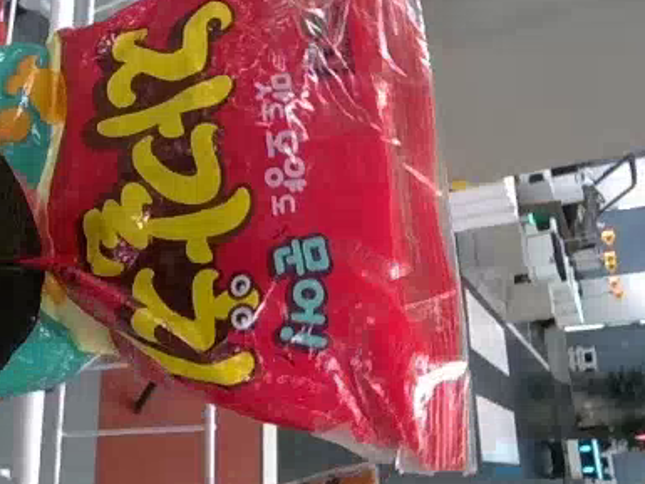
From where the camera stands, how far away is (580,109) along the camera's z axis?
171.5cm

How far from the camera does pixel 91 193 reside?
0.185 m

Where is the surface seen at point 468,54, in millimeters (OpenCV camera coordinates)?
(328, -428, 1550)

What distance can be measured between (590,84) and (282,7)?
161.4 cm

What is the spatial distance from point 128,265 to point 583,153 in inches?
74.32

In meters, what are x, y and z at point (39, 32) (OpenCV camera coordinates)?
(-0.152, -0.113, 0.343)

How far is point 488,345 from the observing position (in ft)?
19.648

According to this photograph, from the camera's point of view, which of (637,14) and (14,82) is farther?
(637,14)

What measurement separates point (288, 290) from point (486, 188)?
7.114 ft

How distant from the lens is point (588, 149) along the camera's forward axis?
6.134ft

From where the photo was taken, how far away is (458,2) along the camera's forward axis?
1.489 metres

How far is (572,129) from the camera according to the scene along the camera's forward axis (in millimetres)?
1794

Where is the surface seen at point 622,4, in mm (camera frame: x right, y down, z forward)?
(613, -491, 1425)

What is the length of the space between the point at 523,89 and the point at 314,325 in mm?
1604

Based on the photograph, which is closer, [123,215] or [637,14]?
[123,215]

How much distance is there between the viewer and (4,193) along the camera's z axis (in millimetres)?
158

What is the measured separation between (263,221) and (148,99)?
0.050 m

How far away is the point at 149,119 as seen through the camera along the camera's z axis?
185 millimetres

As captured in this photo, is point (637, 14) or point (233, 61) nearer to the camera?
point (233, 61)

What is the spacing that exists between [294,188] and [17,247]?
7.3cm

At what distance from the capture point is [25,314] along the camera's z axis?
165 millimetres
